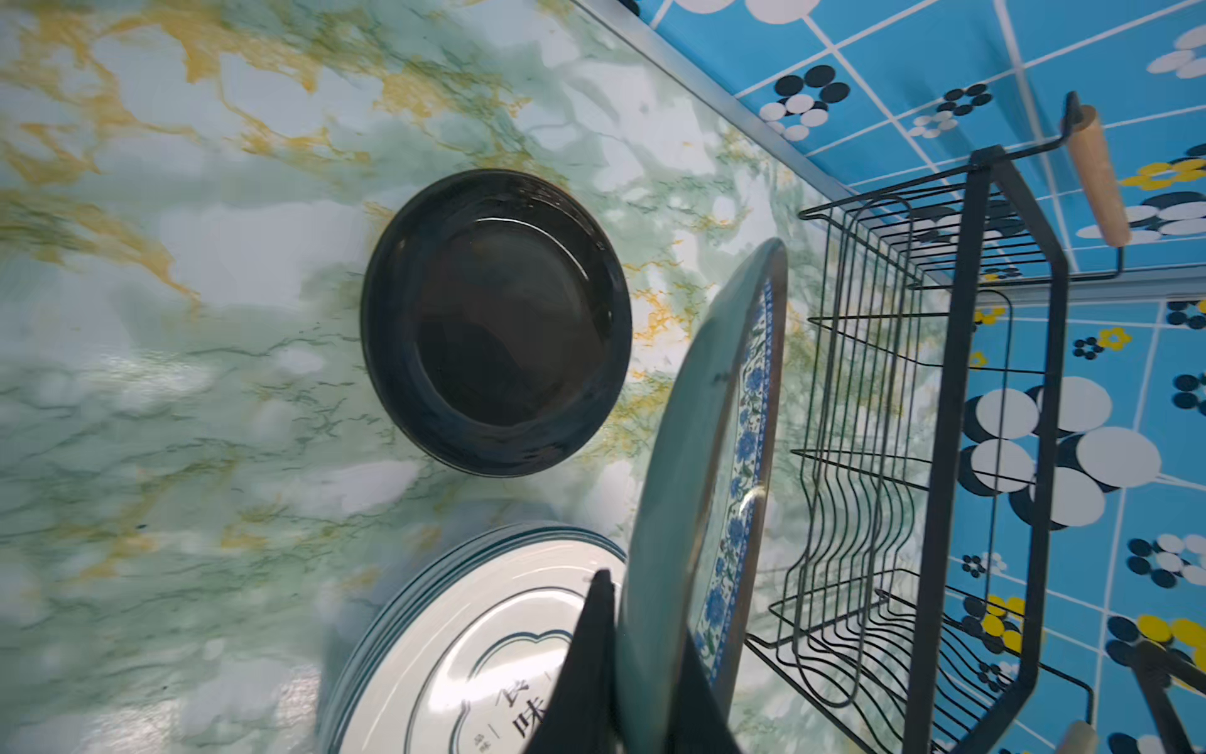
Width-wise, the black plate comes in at fifteen centimetres.
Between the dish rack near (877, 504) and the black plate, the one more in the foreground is the black plate.
